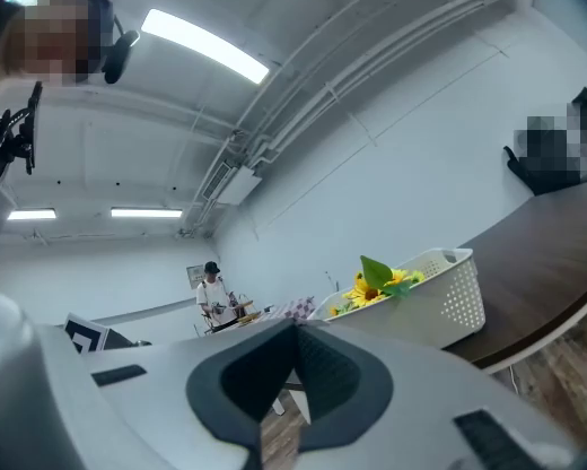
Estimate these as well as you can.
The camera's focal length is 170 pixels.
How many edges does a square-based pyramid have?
A square-based pyramid has eight edges.
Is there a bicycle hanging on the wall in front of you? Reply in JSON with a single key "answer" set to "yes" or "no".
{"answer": "no"}
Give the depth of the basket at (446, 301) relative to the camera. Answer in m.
0.21 metres
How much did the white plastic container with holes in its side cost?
I can't tell what it cost from the photo.
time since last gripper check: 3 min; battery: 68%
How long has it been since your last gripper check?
It has been 3 minutes since my last gripper check.
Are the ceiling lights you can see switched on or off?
The ceiling lights are switched on.
